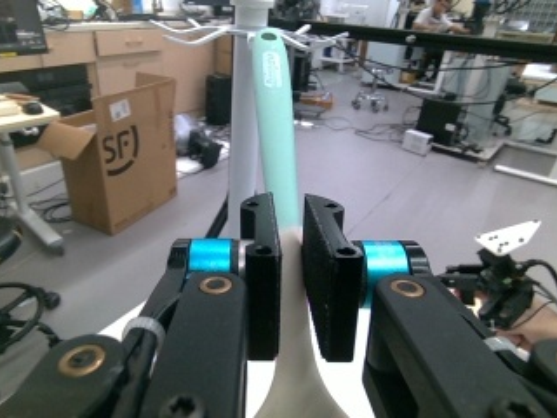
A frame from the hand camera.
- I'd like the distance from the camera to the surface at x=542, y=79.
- 263.4 centimeters
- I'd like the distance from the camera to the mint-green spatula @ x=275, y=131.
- 12.4 centimeters
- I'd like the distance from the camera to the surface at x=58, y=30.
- 209.2 centimeters
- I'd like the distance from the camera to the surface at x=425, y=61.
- 429.8 centimeters
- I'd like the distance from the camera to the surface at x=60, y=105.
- 223.7 centimeters
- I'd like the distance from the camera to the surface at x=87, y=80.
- 234.6 centimeters
